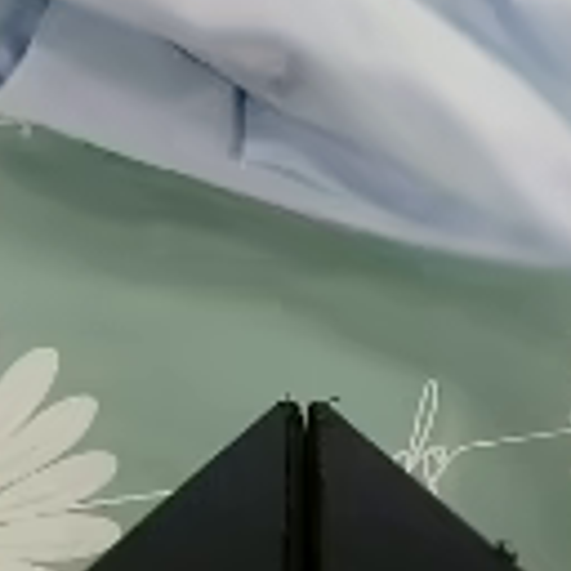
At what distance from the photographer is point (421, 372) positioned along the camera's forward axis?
385 millimetres

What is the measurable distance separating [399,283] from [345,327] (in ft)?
0.09

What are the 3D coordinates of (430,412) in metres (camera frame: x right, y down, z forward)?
(0.052, 0.046, 0.386)

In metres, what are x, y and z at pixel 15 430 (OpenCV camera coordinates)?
(-0.077, 0.042, 0.310)

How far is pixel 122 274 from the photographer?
328 millimetres

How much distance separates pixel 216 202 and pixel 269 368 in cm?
5.7

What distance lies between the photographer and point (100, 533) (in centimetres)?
32.1

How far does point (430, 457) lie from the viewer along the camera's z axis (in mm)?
386

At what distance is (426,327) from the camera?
386 mm

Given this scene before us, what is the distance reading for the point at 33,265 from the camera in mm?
314

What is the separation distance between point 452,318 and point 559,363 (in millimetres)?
58

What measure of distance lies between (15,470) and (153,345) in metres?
0.06

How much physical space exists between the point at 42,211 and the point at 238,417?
9.0 centimetres

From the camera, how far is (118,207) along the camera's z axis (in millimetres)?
327

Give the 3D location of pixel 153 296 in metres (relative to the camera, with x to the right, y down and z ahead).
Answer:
(-0.041, 0.003, 0.333)

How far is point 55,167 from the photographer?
318mm

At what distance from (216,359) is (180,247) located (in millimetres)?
37

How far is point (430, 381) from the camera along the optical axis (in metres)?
0.39
